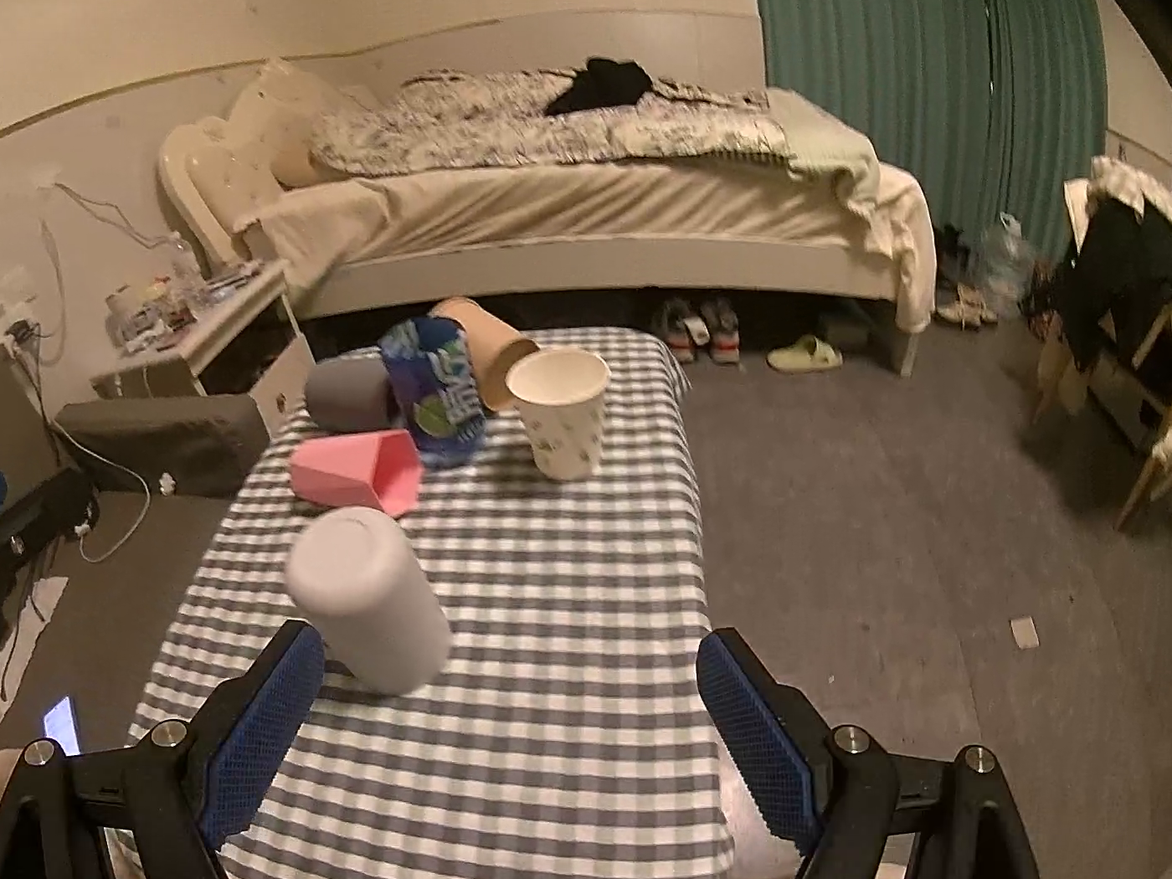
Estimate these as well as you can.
Operator: If the paper cup at x=563, y=410 and the pink cup at x=358, y=473 swapped places, which one would move leftward in the picture, the paper cup at x=563, y=410 or the pink cup at x=358, y=473?
Robot: The paper cup
Operator: Should a gripper that must stay clear of the paper cup at x=563, y=410 avoid moving left from the pink cup at x=358, y=473, as seen by the camera?
Robot: No
